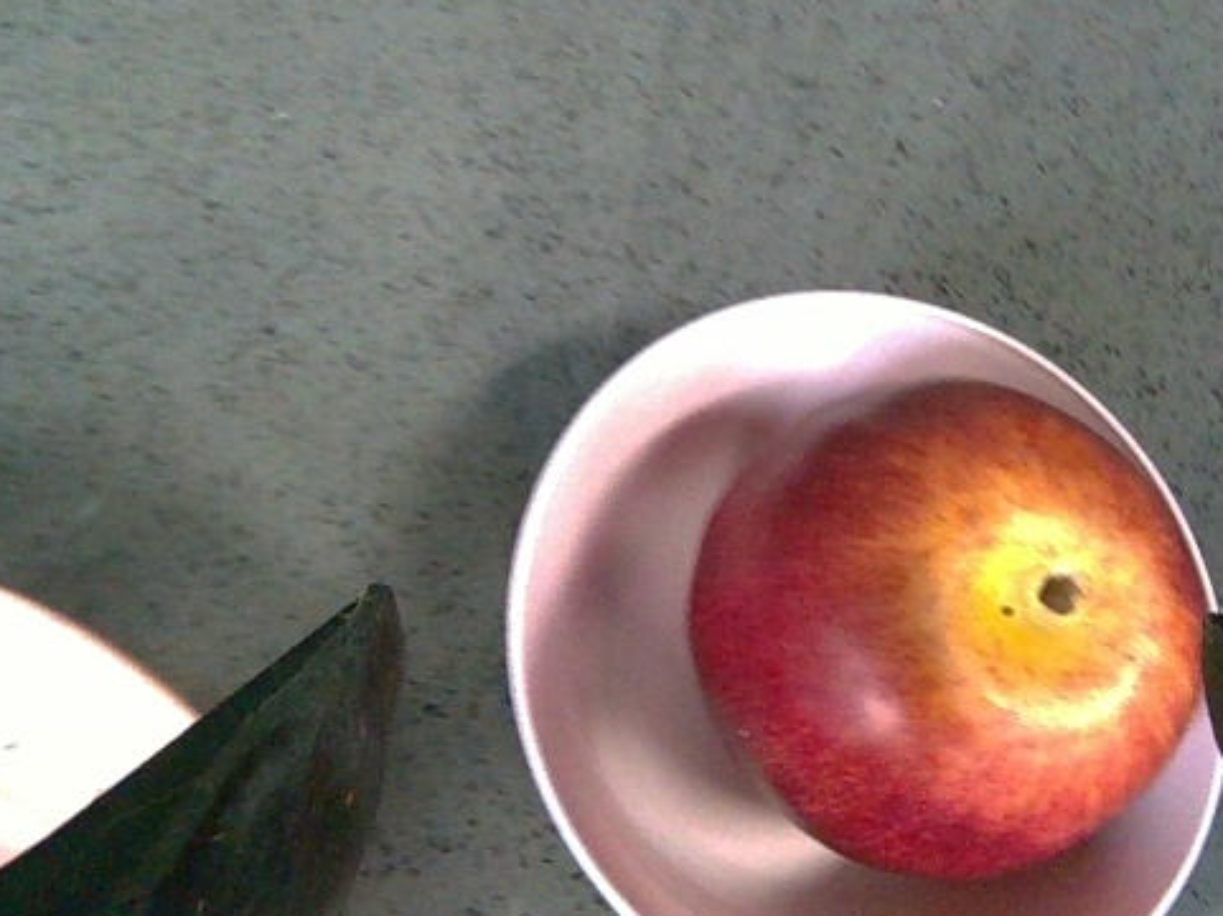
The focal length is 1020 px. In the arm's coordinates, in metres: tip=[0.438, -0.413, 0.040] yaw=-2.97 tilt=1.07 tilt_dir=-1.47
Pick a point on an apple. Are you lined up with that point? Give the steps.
Apple: pixel (947, 594)
Spot straight below the gripper: (672, 801)
Error right in the image ≈ 0.028 m
Error up in the image ≈ 0.015 m
Image right, in the arm's axes = (cos(yaw), sin(yaw)) = (cos(-2.97), sin(-2.97)) = (-0.985, -0.171)
Image up, in the arm's axes = (-sin(yaw), cos(yaw)) = (0.171, -0.985)
Move = error right × image right + error up × image up = 0.028 × (-0.985, -0.171) + 0.015 × (0.171, -0.985) = (-0.025, -0.020) m
Target = tip + move = (0.438, -0.413) + (-0.025, -0.020) = (0.413, -0.433) m
Length of the move = √((-0.025)² + (-0.020)²) = 0.032 m
Lined up (within 0.02 m)? 0.032 ≥ 0.02, so no
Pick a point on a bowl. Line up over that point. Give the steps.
Bowl: pixel (21, 718)
Spot straight below the gripper: (672, 801)
Error right in the image ≈ -0.106 m
Error up in the image ≈ 0.006 m
Image right, in the arm's axes = (cos(yaw), sin(yaw)) = (cos(-2.97), sin(-2.97)) = (-0.985, -0.171)
Image up, in the arm's axes = (-sin(yaw), cos(yaw)) = (0.171, -0.985)
Move = error right × image right + error up × image up = -0.106 × (-0.985, -0.171) + 0.006 × (0.171, -0.985) = (0.105, 0.012) m
Target = tip + move = (0.438, -0.413) + (0.105, 0.012) = (0.543, -0.401) m
Length of the move = √(0.105² + 0.012²) = 0.106 m
Lined up already (within 0.02 m)? 0.106 ≥ 0.02, so no
